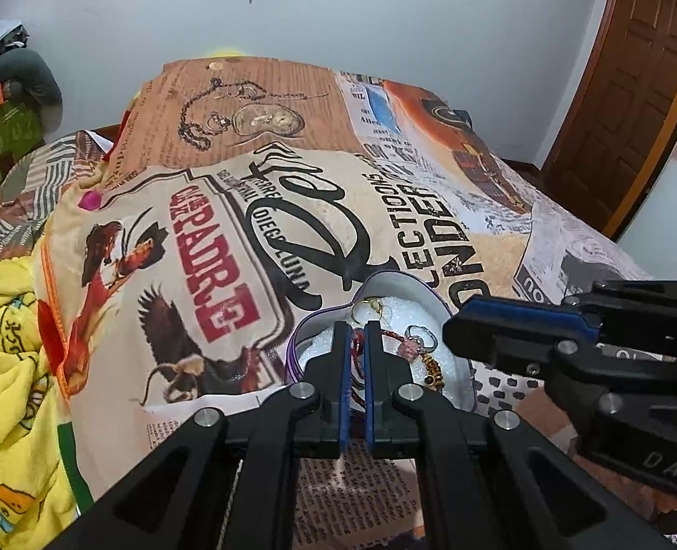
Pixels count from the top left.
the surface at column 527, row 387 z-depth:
0.190 m.
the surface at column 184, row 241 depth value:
0.217 m.
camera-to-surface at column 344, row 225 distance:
0.239 m.
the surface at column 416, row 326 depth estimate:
0.179 m.
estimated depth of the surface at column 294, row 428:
0.072 m.
